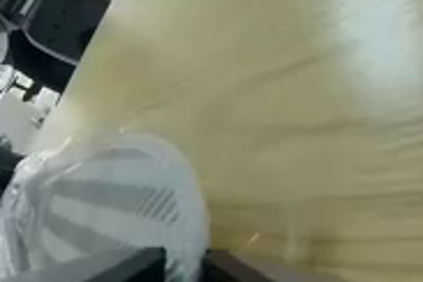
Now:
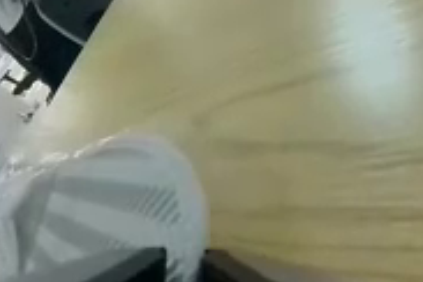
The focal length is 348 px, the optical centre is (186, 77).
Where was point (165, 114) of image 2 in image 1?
[165, 109]
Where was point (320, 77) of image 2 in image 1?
[321, 59]
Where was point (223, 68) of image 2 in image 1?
[222, 57]
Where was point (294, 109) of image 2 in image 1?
[300, 95]
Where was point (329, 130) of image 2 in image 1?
[339, 116]
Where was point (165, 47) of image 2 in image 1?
[163, 40]
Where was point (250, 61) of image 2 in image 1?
[251, 47]
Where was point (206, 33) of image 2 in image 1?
[205, 22]
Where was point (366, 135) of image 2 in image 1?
[381, 119]
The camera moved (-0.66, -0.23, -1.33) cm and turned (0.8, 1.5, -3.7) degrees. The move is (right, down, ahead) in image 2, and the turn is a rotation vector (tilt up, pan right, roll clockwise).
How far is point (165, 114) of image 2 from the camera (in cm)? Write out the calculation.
In image 1: (165, 109)
Lens distortion: small
Without the rotation = (165, 109) rotated by (-0.8, -1.5, 3.7) degrees = (154, 112)
Disparity in x = 154 - 165 = -11 px
Pixels from centre = 154 - 186 = -32 px
Depth = (focal length * move right - pixels from centre * move ahead) / disparity = (348 * (-0.66) - (-32) * (-1.33)) / (-11) = (-229.68 - 42.56) / (-11) = -272.24 / (-11) = 24.7 cm
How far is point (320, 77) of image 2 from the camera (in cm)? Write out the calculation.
In image 1: (321, 59)
Lens distortion: too large to triangulate
Estimated depth: about 16.2 cm
